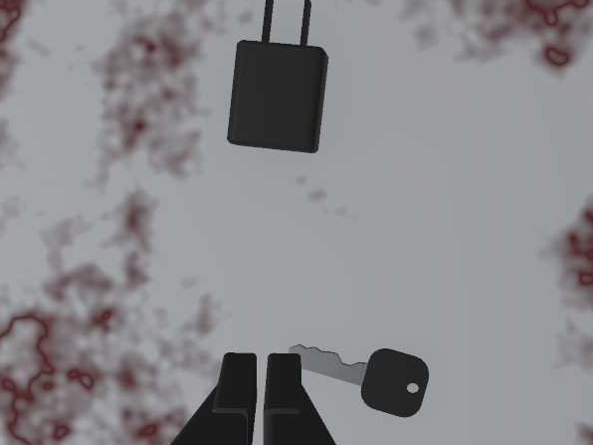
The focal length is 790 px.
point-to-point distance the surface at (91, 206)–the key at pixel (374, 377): 116 mm.
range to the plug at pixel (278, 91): 252 mm.
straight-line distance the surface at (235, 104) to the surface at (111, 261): 74 mm.
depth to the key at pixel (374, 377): 267 mm.
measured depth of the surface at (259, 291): 274 mm.
